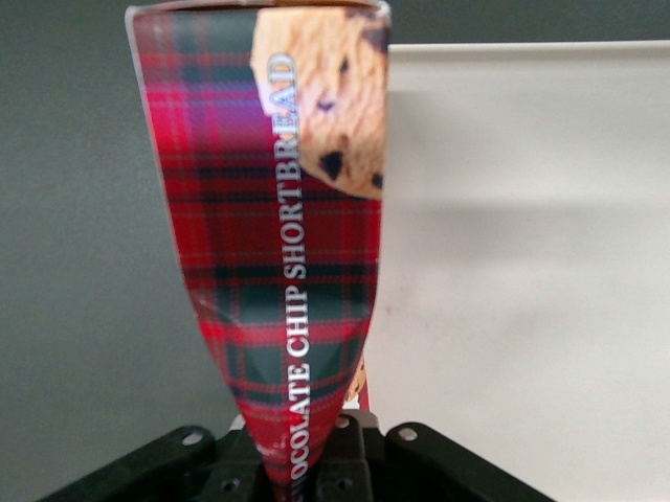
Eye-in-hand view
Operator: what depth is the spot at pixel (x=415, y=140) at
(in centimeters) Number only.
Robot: 20.9
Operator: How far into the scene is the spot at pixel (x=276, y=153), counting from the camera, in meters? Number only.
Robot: 0.071
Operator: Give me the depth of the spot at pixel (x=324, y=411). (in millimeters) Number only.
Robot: 87
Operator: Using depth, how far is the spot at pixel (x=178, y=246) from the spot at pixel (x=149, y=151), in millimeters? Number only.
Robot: 160
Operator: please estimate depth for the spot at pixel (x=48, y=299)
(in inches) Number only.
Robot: 8.6
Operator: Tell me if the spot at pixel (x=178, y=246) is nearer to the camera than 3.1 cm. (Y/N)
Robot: N
